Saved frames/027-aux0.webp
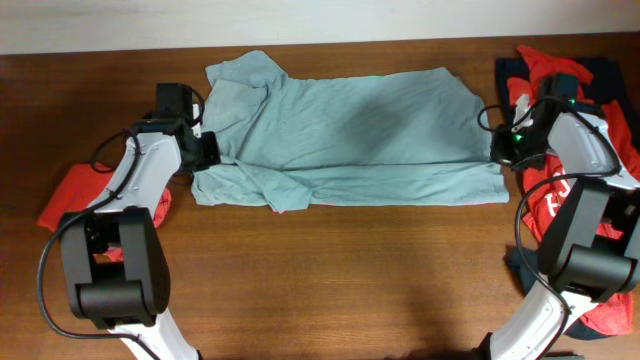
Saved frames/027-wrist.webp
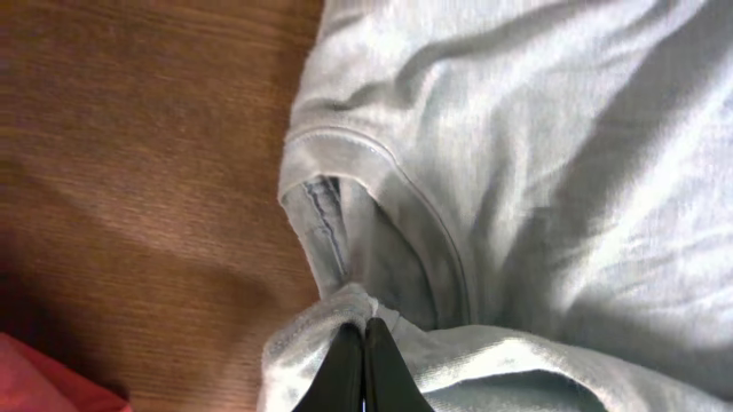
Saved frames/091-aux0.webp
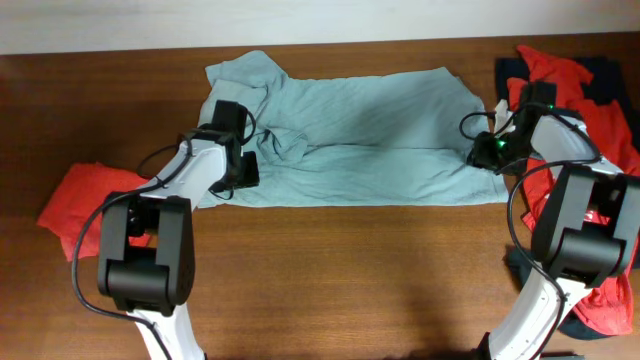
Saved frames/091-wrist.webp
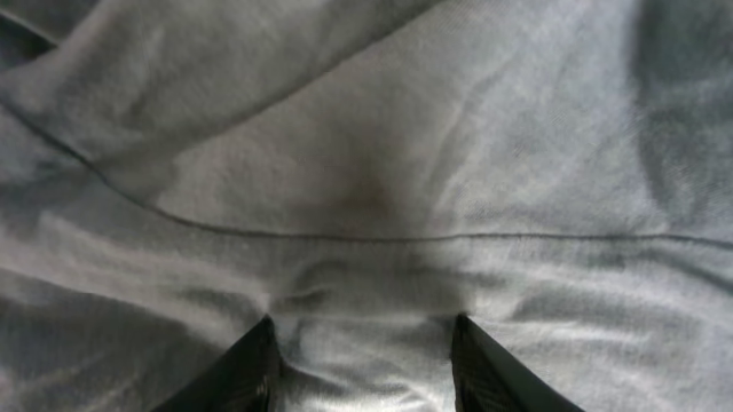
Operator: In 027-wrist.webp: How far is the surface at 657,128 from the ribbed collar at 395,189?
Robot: I get 100 millimetres.
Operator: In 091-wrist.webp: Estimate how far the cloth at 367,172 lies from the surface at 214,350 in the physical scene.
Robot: I'd say 64 millimetres.
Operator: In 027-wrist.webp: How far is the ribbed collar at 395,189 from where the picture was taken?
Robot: 135 millimetres, roughly.
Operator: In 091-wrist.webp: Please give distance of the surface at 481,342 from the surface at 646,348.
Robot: 59 millimetres or so.
